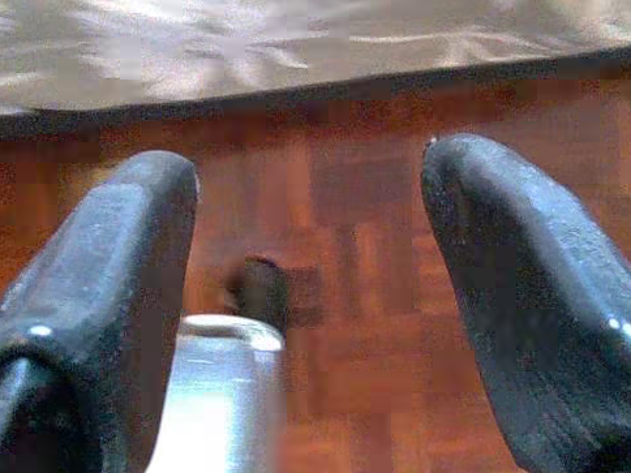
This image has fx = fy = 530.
I want to know how far the point at [269, 180] is from the point at [425, 119]. (in centimetres) No need to be exact.
Answer: about 22 cm
Looking at this photo, what's the depth of the point at [34, 272]? (in centimetres) No need to be exact.
Answer: about 6 cm
How far away from the viewer does the point at [297, 57] sit? (in centimetres) No need to be exact.
Answer: about 47 cm
